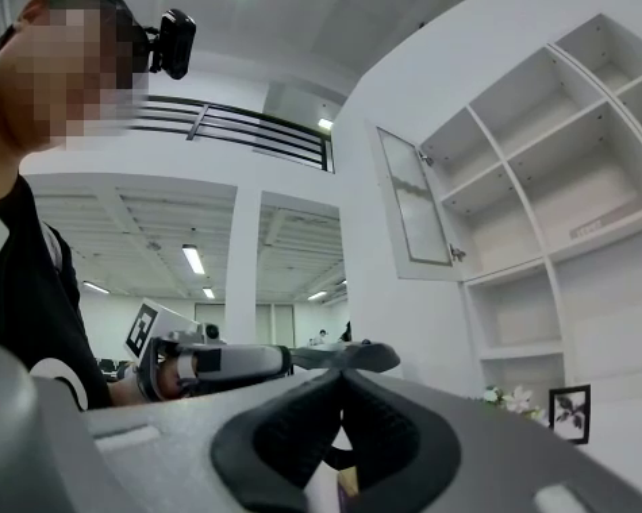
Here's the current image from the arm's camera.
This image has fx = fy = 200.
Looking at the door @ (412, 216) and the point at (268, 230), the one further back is the point at (268, 230).
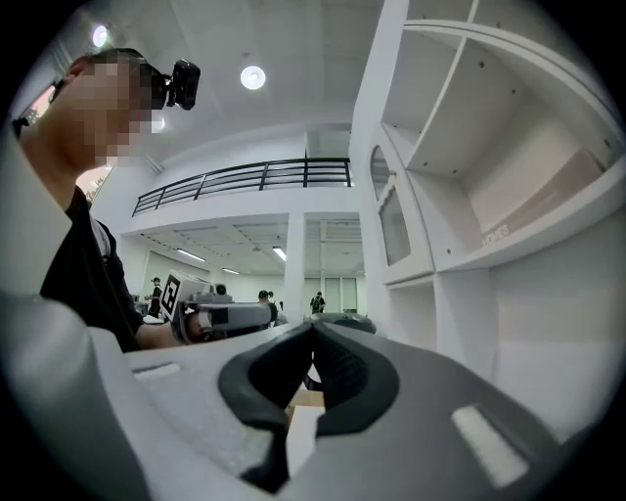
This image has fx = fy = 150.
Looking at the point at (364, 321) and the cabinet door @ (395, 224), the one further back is the point at (364, 321).
